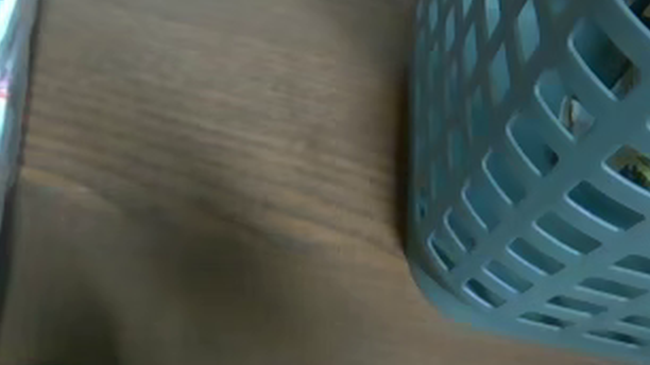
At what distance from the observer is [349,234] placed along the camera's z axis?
37.8 cm

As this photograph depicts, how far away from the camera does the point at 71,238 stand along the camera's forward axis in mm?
327

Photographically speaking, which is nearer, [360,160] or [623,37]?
[623,37]

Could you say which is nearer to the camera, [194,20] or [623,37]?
[623,37]

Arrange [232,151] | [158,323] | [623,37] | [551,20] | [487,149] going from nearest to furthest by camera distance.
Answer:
[623,37]
[551,20]
[487,149]
[158,323]
[232,151]

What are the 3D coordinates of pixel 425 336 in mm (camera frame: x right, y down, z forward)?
(48, 77, 361)

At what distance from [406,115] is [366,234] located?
3.58 inches

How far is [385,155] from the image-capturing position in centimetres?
41.4

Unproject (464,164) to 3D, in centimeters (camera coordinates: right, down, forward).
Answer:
(5.4, -0.8, 29.3)

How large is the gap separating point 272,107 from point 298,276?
0.354 feet

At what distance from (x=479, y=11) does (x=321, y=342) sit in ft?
0.550

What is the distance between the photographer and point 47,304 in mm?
308

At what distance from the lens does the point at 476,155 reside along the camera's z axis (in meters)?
0.279

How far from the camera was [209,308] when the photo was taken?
13.07 inches

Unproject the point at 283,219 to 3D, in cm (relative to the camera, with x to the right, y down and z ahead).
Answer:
(-2.3, 2.0, 37.0)

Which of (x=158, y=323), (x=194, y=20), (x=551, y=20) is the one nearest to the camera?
(x=551, y=20)

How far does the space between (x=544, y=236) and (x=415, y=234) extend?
100 mm

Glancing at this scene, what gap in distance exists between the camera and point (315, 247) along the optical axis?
368mm

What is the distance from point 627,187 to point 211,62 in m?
0.256

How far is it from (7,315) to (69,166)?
0.282 ft

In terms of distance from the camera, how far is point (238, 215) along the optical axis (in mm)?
364

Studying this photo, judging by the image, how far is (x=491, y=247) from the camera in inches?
11.44

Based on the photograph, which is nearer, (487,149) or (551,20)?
(551,20)
